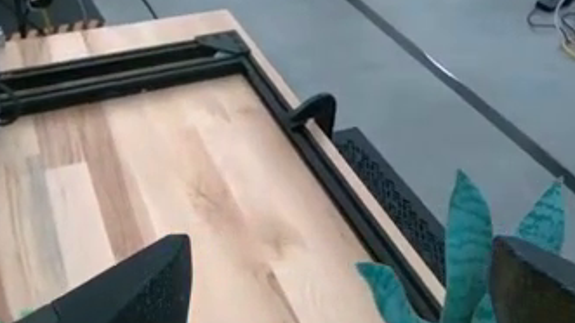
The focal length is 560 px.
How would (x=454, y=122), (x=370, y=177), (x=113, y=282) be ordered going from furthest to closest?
(x=454, y=122), (x=370, y=177), (x=113, y=282)

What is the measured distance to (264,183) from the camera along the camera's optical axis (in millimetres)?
608

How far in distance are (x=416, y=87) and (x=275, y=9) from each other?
832 millimetres

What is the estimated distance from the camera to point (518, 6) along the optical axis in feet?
9.512

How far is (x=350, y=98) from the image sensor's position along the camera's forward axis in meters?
2.161

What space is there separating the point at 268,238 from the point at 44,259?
0.208 metres

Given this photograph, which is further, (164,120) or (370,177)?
(370,177)

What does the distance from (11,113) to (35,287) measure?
0.255m

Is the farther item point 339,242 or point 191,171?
point 191,171

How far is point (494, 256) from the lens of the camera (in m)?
0.107

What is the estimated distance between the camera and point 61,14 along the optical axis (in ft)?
8.115

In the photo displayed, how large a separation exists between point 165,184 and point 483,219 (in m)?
0.362

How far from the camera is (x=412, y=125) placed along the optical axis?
2058mm

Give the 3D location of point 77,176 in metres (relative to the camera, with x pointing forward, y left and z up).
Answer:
(0.595, 0.223, -0.016)

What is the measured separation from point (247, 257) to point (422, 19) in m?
2.393

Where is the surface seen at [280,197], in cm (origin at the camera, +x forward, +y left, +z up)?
(59.4, 0.7, -3.8)

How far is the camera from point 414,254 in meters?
0.547

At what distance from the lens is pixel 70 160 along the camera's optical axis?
612mm

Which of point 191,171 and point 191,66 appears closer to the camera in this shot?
point 191,171

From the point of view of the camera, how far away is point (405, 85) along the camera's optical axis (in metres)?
2.251

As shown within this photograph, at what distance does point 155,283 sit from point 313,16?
104.29 inches

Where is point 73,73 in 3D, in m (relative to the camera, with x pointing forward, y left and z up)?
(0.709, 0.271, 0.111)

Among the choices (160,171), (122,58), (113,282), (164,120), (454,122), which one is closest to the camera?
(113,282)
